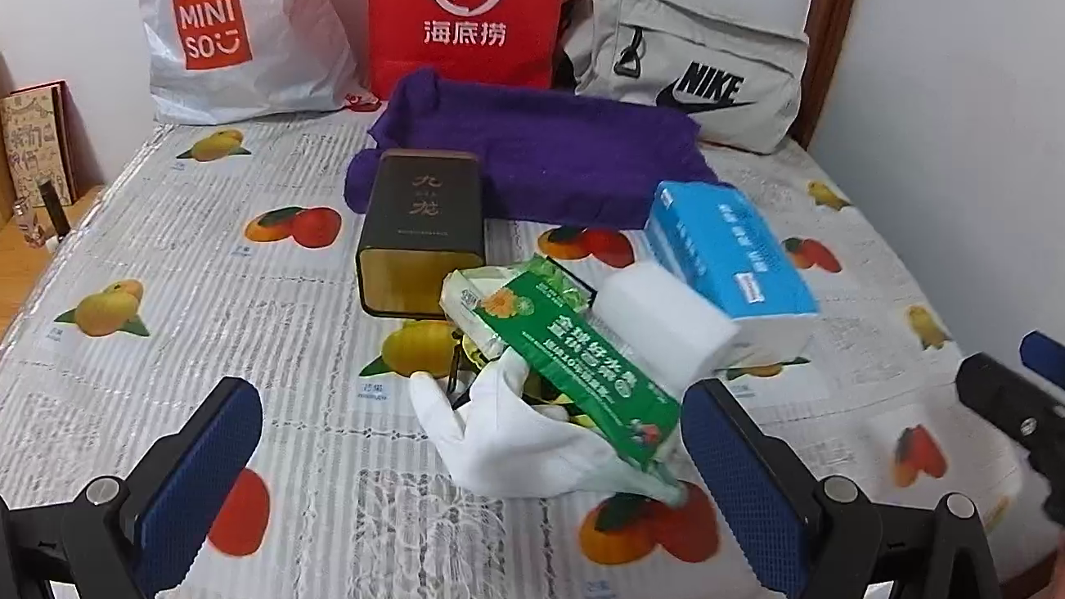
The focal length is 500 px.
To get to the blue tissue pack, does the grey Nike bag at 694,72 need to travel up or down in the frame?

down

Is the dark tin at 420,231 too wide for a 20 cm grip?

nope

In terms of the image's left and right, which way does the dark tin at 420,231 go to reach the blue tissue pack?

right

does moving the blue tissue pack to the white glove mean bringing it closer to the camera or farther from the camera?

closer

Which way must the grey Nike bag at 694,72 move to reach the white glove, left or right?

left

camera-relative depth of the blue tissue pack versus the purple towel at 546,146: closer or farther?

closer

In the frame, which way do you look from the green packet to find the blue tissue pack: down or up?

up

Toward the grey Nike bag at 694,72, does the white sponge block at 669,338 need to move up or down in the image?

up

